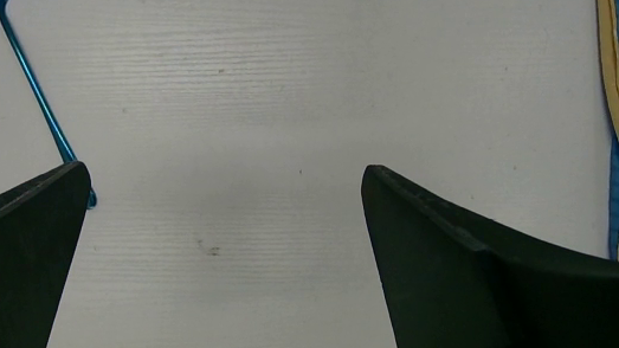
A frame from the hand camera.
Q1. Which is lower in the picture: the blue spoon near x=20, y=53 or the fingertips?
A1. The fingertips.

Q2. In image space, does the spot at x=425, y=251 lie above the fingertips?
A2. No.

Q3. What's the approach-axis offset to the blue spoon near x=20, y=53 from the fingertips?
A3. 16cm.

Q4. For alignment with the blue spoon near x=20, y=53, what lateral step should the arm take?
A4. 15cm to the left.

